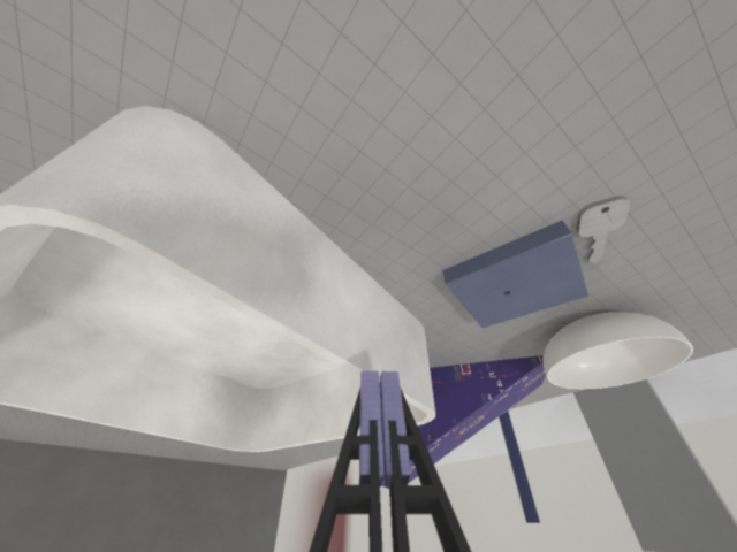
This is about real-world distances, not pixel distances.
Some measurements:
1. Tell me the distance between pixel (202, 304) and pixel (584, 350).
273 mm
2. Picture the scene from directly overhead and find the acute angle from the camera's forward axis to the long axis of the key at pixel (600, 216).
24°
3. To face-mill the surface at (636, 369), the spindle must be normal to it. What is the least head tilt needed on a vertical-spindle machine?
82°
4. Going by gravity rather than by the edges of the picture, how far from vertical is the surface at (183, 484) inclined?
0°
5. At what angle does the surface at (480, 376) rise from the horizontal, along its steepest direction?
90°
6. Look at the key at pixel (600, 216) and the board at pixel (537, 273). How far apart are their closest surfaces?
5 mm
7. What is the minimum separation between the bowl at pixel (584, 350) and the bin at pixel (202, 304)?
91 mm
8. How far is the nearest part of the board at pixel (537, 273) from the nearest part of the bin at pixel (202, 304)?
42 mm
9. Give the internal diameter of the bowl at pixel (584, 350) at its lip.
88 mm
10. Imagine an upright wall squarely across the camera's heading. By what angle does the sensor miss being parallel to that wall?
41°
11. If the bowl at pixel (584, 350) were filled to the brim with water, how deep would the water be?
32 mm
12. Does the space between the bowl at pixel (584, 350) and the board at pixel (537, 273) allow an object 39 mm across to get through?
no
